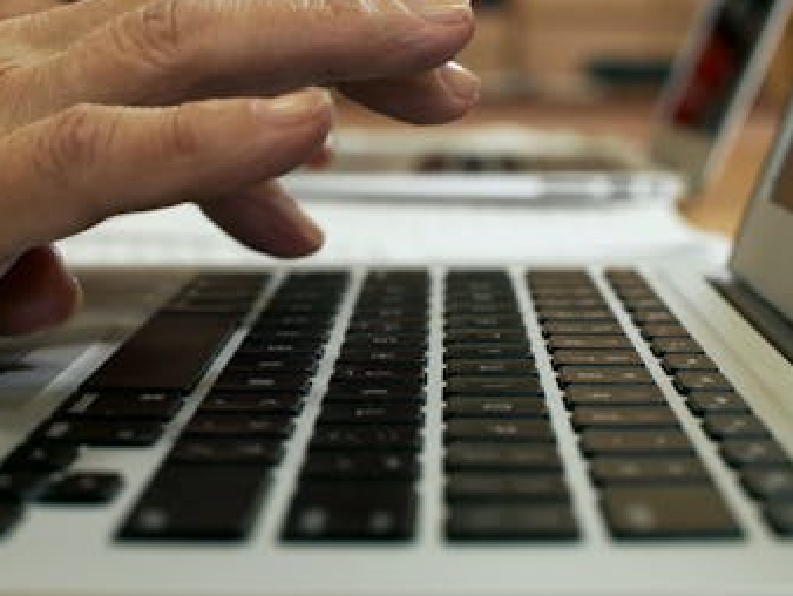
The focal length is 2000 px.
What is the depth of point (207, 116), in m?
0.29
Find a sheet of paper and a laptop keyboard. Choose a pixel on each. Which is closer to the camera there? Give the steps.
Sheet of paper: pixel (414, 235), depth ~ 50.9 cm
Laptop keyboard: pixel (392, 411), depth ~ 28.5 cm
Depths: 28.5 < 50.9
Answer: laptop keyboard
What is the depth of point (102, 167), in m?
0.29
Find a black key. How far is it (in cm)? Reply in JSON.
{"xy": [167, 353], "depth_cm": 32.1}
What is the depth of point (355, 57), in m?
0.32
